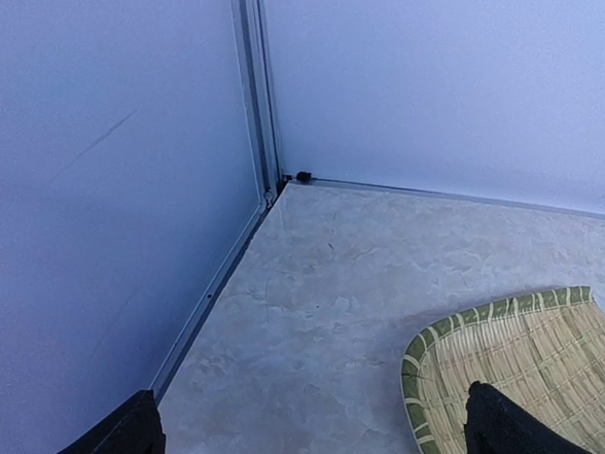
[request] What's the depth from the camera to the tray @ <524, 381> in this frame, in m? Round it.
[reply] ~0.22 m
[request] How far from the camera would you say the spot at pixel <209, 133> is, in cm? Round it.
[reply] ~37 cm
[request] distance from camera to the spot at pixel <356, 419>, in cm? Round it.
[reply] ~23 cm
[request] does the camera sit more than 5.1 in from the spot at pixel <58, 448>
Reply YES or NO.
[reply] YES
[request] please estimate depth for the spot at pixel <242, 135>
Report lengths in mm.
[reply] ~444 mm
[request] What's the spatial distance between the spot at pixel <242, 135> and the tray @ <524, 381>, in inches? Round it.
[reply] ~16 in
